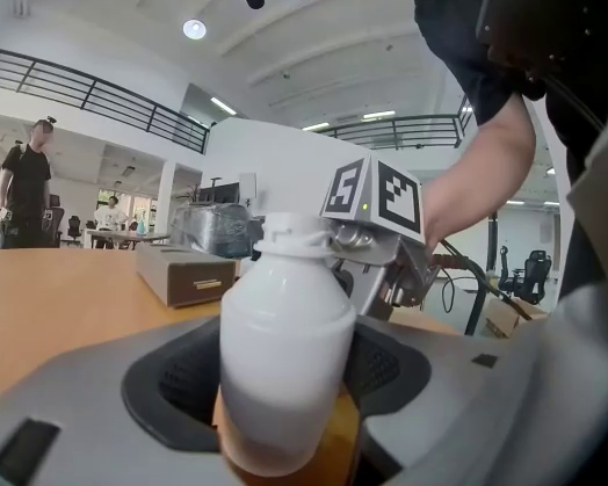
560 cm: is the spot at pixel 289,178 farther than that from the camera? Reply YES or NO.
NO
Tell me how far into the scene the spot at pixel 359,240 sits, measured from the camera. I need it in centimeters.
19 cm
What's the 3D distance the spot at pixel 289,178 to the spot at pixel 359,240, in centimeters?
335 cm
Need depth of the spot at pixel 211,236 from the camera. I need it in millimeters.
1380 mm
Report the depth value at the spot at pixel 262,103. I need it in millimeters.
6342 mm
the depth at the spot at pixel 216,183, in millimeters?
4072 mm
